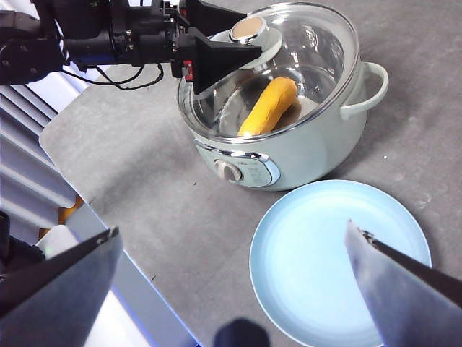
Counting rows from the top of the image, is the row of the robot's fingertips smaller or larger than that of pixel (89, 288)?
The row number is smaller for the robot's fingertips.
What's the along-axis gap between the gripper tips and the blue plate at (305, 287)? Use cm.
Looks like 19 cm.
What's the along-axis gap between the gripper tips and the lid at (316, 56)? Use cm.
Looks like 38 cm.
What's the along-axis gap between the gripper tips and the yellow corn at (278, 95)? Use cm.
Looks like 34 cm.
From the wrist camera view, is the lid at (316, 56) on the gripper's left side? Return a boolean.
False
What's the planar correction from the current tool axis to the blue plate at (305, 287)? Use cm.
Move the gripper 8 cm right and 19 cm down.
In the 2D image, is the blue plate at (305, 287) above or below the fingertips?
In the 2D image, the blue plate at (305, 287) is below the fingertips.
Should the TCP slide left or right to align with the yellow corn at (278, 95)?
Right, judging by the image.
